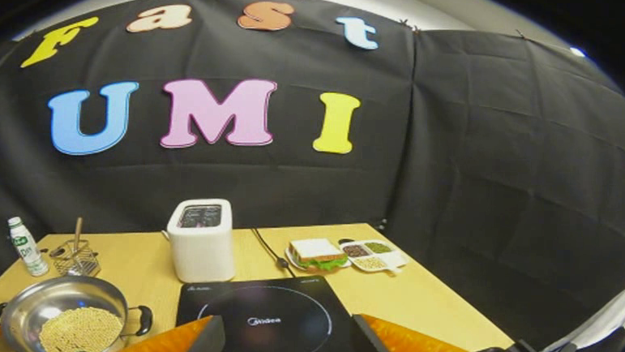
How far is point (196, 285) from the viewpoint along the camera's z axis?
0.371 meters

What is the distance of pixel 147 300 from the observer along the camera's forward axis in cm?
34.9

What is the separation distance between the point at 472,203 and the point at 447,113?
1.468 ft

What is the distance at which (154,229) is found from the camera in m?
0.739

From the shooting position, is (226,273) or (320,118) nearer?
(226,273)

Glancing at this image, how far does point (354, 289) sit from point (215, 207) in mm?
395

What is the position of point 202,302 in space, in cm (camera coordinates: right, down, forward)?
(-18.2, 22.9, 32.3)

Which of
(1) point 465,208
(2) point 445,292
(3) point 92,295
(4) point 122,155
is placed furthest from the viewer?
(1) point 465,208

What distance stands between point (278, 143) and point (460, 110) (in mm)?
798

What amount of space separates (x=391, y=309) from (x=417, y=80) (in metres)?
1.105

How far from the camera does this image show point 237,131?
0.784 meters

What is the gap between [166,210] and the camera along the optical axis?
2.449ft

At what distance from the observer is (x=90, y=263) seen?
38.0 centimetres

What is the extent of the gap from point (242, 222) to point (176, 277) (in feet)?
1.350

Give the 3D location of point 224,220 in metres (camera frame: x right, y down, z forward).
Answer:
(-0.180, 0.098, 0.474)

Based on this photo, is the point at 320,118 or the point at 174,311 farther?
the point at 320,118

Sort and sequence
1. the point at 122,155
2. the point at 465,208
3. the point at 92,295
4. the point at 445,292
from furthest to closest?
the point at 465,208, the point at 122,155, the point at 445,292, the point at 92,295

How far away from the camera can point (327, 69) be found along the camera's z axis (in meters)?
0.850

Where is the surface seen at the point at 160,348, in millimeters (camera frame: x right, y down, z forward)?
(-70, 85, 67)

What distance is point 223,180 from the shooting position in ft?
2.634

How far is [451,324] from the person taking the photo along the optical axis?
345mm

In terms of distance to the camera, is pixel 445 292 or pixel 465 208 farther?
pixel 465 208

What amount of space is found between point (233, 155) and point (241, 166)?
0.054 m
